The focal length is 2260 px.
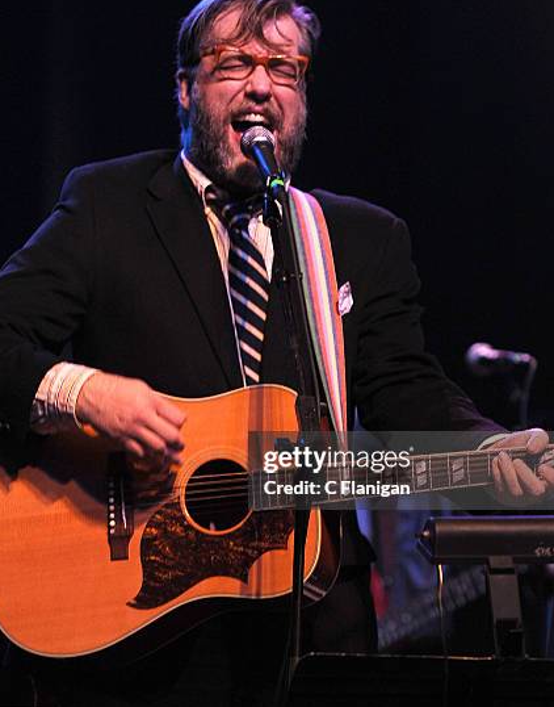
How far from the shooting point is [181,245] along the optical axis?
631 centimetres

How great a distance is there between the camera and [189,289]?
20.2 ft

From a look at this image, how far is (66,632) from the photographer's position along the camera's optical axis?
541cm

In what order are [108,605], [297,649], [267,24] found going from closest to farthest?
[297,649] < [108,605] < [267,24]

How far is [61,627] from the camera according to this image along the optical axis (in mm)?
5408

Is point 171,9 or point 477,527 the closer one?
point 477,527

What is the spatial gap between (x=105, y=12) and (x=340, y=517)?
132 inches

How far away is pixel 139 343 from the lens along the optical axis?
19.9 ft

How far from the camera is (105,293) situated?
20.2 ft

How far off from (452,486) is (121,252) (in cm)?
122

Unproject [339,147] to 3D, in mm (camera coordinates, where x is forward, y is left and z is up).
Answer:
(9324, -257, 848)

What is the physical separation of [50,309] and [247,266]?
629mm

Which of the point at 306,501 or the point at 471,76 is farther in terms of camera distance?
the point at 471,76

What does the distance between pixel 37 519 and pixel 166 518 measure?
315 millimetres

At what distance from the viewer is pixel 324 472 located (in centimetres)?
534

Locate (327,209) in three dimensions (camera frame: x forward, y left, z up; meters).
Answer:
(6.77, -0.15, 0.43)

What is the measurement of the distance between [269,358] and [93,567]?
0.88 m

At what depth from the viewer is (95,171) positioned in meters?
6.52

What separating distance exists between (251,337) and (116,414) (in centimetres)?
87

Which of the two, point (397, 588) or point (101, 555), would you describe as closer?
point (101, 555)

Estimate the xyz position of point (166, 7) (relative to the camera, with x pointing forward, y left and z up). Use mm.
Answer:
(8613, 423, 1319)

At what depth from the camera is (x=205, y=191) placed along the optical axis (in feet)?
21.5

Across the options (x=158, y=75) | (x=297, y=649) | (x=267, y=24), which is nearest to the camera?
(x=297, y=649)
